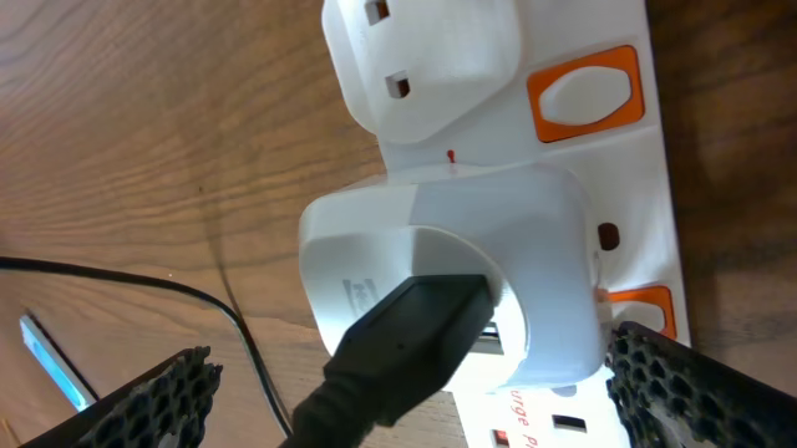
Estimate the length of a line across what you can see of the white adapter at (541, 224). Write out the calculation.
Physical size: about 8.3 cm
Edges: (301, 224), (673, 224)
Apparent size = 673 - 301 = 372 px
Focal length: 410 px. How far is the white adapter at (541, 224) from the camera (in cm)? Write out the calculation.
Distance from the camera = focal length * physical size / apparent size = 410 * 8.3 / 372 = 9.1 cm
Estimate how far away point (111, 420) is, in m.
0.067
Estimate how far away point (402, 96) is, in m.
0.103
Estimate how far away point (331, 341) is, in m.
0.099
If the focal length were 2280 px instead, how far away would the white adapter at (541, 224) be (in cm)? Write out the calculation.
Distance from the camera = focal length * physical size / apparent size = 2280 * 8.3 / 372 = 50.9 cm
